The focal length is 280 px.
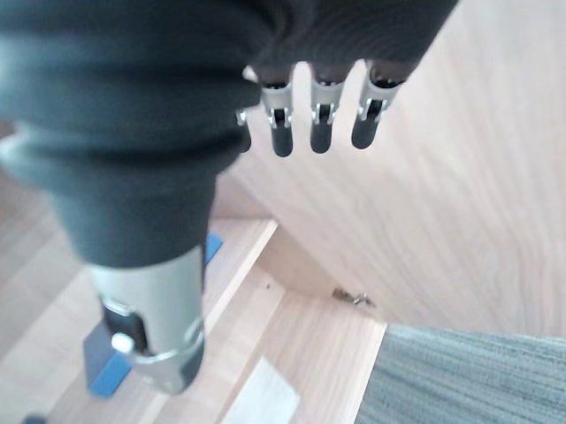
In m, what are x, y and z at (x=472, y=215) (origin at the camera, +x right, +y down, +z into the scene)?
(0.234, -0.011, 0.323)

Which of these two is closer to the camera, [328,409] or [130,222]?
[130,222]

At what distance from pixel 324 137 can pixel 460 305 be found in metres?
0.439

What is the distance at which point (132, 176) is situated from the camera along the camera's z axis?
0.203 ft

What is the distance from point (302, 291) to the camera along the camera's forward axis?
738mm

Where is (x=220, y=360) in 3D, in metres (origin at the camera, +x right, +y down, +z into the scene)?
(-0.118, 0.328, 0.677)

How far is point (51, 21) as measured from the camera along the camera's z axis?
41mm

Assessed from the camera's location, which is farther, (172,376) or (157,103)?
(172,376)

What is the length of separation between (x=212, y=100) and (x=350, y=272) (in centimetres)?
55.2

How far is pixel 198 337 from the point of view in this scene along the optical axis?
11.3cm

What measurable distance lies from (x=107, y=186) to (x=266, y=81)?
0.088 metres

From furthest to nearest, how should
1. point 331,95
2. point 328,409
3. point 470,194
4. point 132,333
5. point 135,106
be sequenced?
point 328,409
point 470,194
point 331,95
point 132,333
point 135,106

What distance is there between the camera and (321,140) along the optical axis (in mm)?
176

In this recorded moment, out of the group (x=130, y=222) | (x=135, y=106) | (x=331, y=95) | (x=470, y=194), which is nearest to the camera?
(x=135, y=106)

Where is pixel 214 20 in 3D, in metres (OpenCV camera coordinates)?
(-0.010, -0.036, 0.049)

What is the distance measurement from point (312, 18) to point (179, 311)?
95 mm

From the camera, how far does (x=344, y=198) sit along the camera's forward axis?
15.61 inches

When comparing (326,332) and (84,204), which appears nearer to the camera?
(84,204)

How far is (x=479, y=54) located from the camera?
21.7 cm

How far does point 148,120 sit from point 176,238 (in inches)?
1.45

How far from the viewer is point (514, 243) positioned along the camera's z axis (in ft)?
1.058

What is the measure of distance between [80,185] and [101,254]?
0.078 ft

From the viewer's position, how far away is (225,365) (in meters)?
0.682
